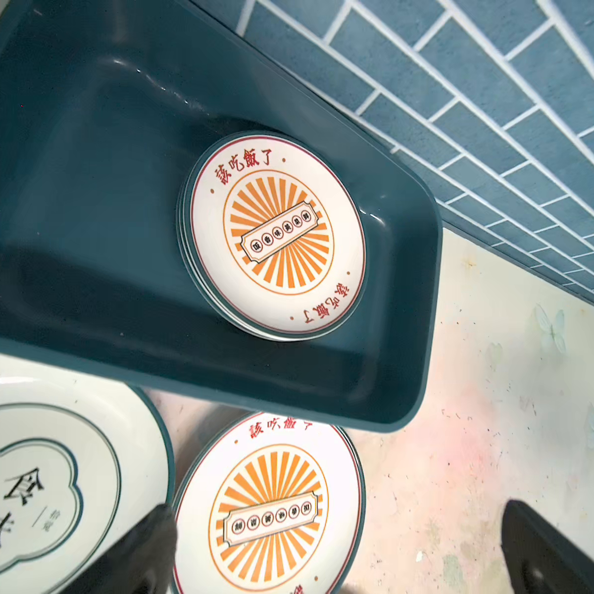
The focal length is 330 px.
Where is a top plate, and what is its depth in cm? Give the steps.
Position in the image: (272, 219)
Endpoints: (193, 172), (356, 297)
Size in the image = sqrt((356 - 193)**2 + (297 - 172)**2) = 205 px
Physical size ~ 17.7 cm
Distance from the camera = focal length * physical size / size in the image = 330 * 17.7 / 205 = 28.5 cm
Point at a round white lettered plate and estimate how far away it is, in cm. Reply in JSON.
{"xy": [24, 463], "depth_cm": 21.8}
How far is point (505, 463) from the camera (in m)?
0.50
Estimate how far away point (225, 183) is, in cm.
28.2
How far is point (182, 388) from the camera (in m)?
0.21
